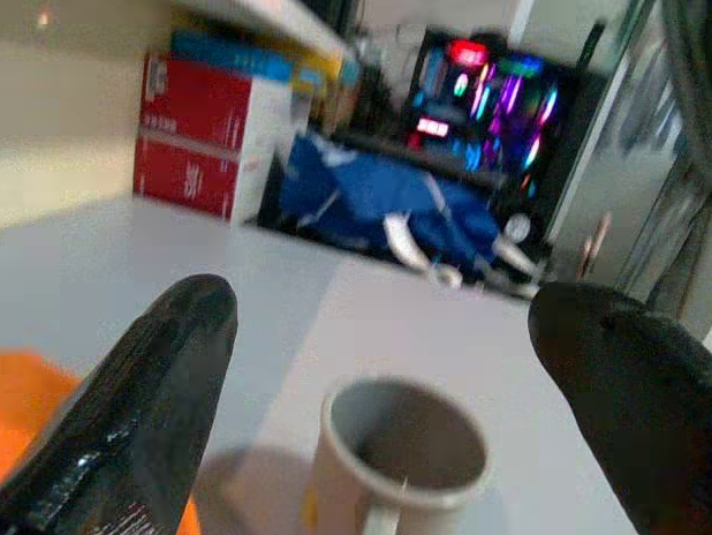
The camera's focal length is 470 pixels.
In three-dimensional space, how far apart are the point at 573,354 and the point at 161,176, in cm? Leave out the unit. 67.0
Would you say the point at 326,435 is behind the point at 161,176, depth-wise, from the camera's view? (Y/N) N
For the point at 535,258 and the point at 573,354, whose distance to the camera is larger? point at 535,258
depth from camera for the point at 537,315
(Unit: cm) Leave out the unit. 9.9
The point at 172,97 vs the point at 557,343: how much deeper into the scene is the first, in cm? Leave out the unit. 53.7
